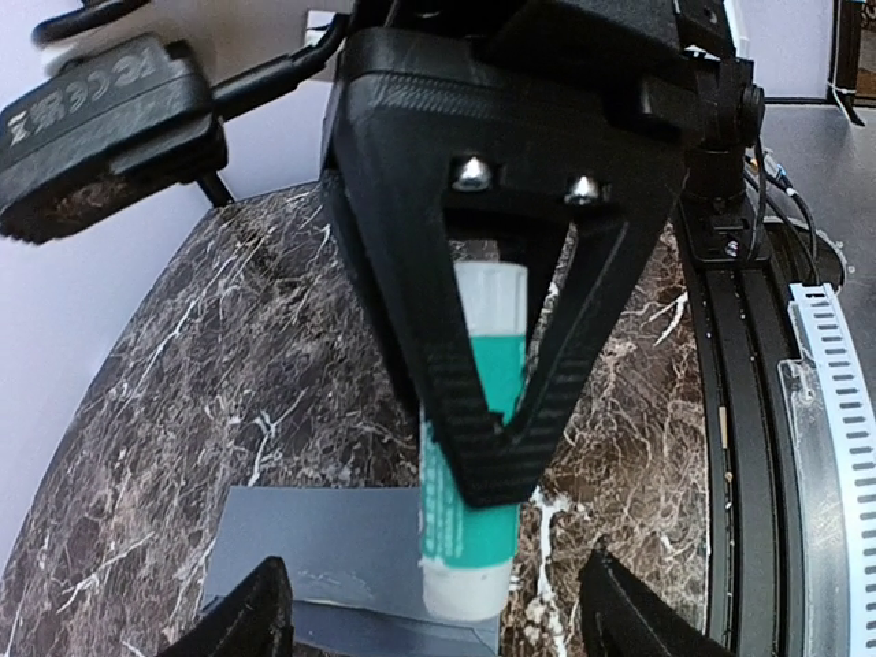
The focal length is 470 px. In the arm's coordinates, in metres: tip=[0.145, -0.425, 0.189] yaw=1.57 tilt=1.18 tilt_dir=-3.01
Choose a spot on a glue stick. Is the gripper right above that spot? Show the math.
Glue stick: pixel (467, 544)
Spot straight below the gripper: (439, 580)
Gap right in the image ≈ 0.008 m
Gap up in the image ≈ 0.006 m
Image right, in the arm's axes = (cos(yaw), sin(yaw)) = (cos(1.57), sin(1.57)) = (0.001, 1.000)
Image up, in the arm's axes = (-sin(yaw), cos(yaw)) = (-1.000, 0.001)
Move = gap right × image right + gap up × image up = 0.008 × (0.001, 1.000) + 0.006 × (-1.000, 0.001) = (-0.006, 0.008) m
Target = tip + move = (0.145, -0.425) + (-0.006, 0.008) = (0.139, -0.417) m
Length of the move = √((-0.006)² + 0.008²) = 0.010 m
Lined up (within 0.02 m)? 0.010 < 0.02, so yes
